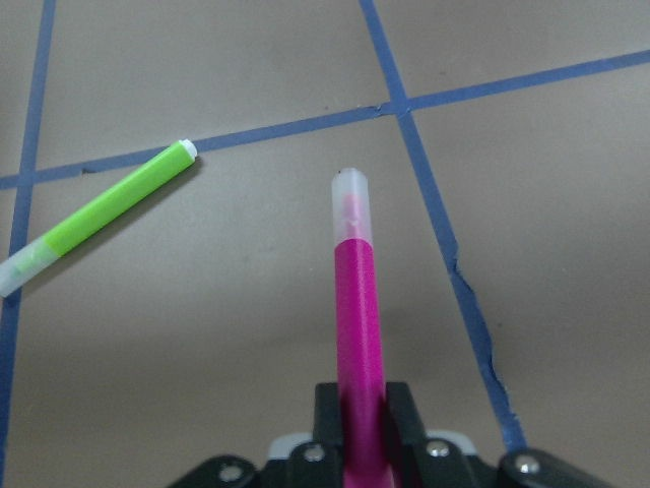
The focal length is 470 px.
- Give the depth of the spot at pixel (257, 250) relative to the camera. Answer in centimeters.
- Depth: 26.1 cm.
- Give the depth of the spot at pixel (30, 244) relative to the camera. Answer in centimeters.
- Depth: 25.7 cm.
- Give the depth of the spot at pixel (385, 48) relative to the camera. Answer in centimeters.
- Depth: 32.1 cm.
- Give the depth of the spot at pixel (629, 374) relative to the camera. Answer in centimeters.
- Depth: 21.7 cm.
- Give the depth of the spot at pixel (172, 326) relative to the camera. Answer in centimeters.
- Depth: 24.5 cm.
